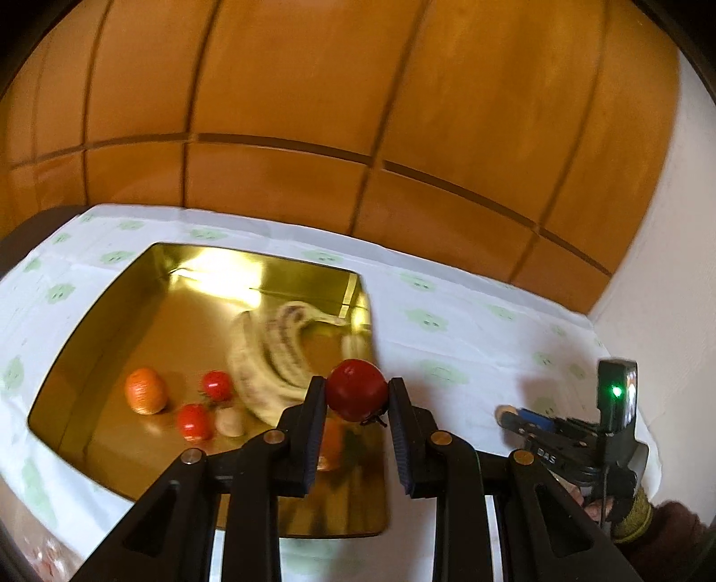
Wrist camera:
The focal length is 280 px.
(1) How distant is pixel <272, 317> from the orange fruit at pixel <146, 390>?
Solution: Roughly 14.0 centimeters
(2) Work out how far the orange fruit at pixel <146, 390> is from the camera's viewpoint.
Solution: Roughly 16.3 centimeters
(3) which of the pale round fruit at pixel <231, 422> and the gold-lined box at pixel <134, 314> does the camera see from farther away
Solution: The gold-lined box
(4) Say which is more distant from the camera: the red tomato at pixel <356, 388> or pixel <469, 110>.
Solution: Pixel <469, 110>
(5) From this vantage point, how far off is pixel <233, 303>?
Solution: Roughly 30.6 centimeters
